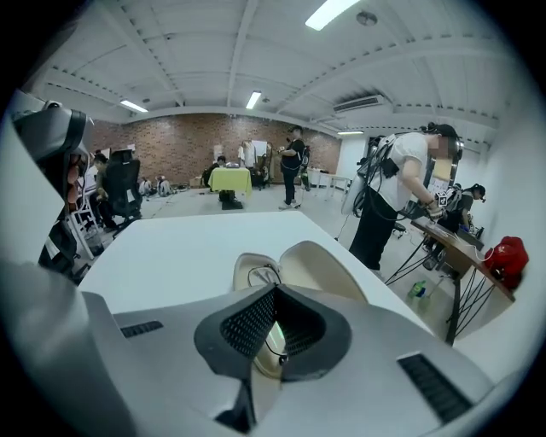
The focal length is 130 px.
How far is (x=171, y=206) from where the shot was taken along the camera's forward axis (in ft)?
7.73

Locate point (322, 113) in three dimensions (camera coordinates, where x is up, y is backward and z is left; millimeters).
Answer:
(3741, -3549, -1629)

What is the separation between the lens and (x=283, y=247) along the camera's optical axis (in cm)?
29.9

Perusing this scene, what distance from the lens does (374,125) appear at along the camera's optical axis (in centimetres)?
318.1

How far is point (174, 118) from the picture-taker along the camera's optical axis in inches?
117.03

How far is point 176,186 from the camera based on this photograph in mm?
3564

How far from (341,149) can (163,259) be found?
22.361ft

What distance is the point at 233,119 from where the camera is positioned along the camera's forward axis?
12.021 ft

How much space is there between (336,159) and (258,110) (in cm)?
406.0

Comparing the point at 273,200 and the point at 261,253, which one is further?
the point at 273,200

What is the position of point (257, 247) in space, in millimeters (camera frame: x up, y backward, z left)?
(-58, -287, 42)

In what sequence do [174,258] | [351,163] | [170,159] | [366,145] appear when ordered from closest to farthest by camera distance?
[174,258]
[170,159]
[366,145]
[351,163]

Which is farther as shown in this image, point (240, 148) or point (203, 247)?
point (240, 148)

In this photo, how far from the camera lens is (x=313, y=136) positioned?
4757 mm

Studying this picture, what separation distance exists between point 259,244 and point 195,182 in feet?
14.75

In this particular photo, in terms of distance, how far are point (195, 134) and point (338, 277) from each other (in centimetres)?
528.1

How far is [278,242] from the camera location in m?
0.31
